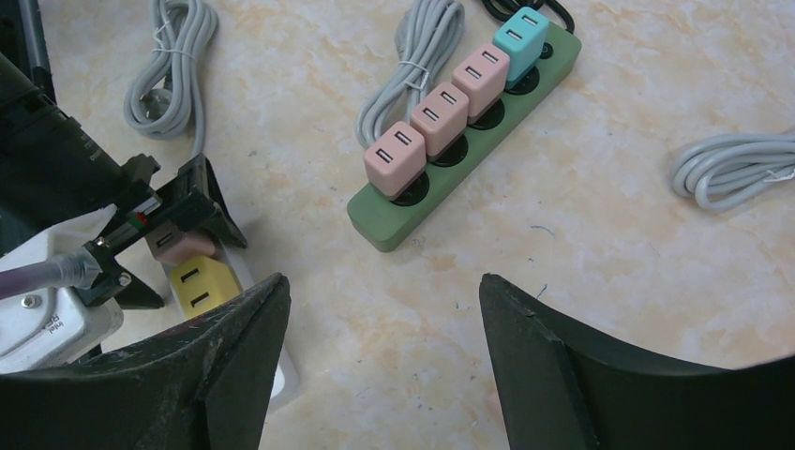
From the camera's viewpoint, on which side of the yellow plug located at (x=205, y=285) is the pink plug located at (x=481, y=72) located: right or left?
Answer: Right
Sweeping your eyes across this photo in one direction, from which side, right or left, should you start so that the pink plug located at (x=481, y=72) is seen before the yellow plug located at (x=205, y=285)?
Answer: Right
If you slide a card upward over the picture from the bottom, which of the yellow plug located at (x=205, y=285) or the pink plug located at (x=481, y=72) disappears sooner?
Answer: The yellow plug
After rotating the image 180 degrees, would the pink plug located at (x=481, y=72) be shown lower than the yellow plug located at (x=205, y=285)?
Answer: Yes
